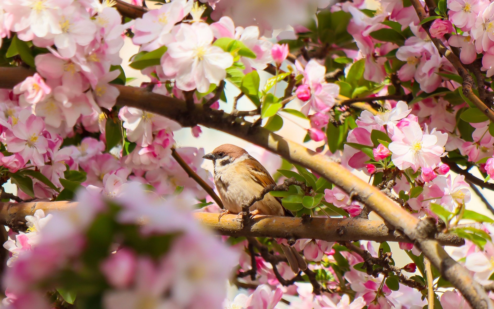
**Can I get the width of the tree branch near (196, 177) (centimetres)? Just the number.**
0.5

